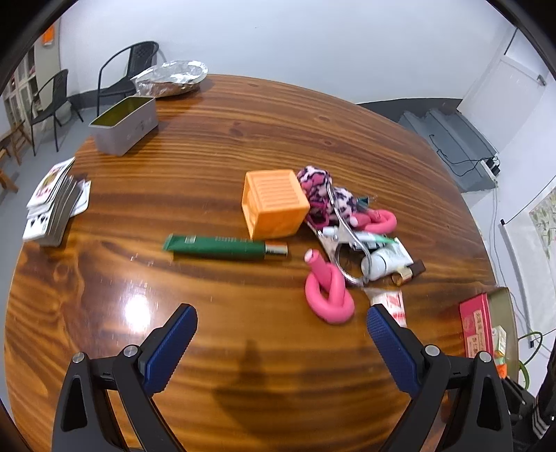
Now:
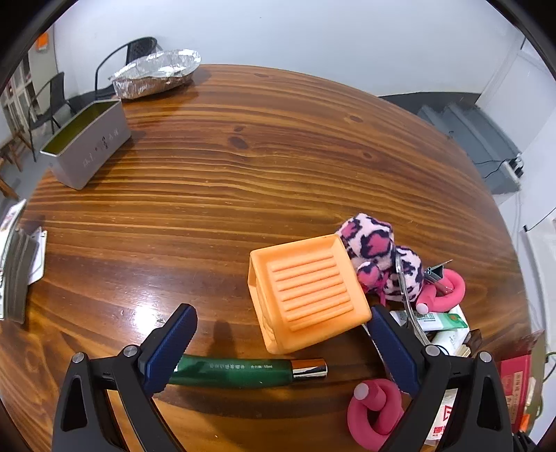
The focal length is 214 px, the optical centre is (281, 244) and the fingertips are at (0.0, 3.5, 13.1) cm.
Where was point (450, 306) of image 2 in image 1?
[384, 231]
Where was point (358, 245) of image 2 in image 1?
[305, 180]
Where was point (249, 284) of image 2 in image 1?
[242, 203]
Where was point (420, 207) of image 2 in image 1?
[368, 177]
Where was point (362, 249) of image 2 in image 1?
[308, 182]
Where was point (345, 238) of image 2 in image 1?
[299, 177]
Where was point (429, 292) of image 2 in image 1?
[361, 216]
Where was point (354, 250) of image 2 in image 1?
[303, 183]
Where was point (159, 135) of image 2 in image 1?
[179, 125]
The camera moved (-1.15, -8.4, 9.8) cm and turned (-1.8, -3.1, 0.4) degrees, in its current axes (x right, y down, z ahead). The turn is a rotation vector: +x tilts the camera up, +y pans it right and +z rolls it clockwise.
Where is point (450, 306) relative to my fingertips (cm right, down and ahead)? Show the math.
Same point in image 1: (384, 231)
Lens distortion: too large to triangulate
Depth ~ 14.5 cm
Right of the camera ~ 15.5 cm
Down from the camera ~ 5.6 cm
Offset = (right, down, depth) - fingertips = (15.5, 5.6, 14.5) - (0.0, 3.5, 13.1) = (15.5, 2.1, 1.4) cm
Is that point where the fingertips would close? no
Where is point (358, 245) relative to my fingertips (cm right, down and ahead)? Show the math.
Same point in image 1: (305, 180)
Lens distortion: small
Corrected for the turn = (305, 180) rotated by (1.8, 3.1, -0.4) degrees = (317, 172)
Shift in y = 172 - 245 = -73 px
Pixels from centre = 172 - 244 = -72 px
Depth = (focal length * move down - pixels from centre * move ahead) / shift = (214 * (-8.4) - (-72) * 9.8) / (-73) = (-1797.6 - (-705.6)) / (-73) = -1092 / (-73) = 15.0 cm
Right of the camera ~ 5.6 cm
Down from the camera ~ 0.1 cm
Offset = (right, down, depth) - fingertips = (5.6, 0.1, 15.0) - (0.0, 3.5, 13.1) = (5.6, -3.4, 1.9) cm
Is that point where the fingertips would close? no
